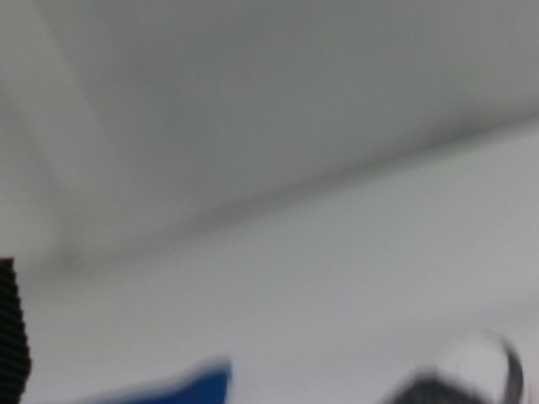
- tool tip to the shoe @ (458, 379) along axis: 19cm.
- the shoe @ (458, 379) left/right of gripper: Right.
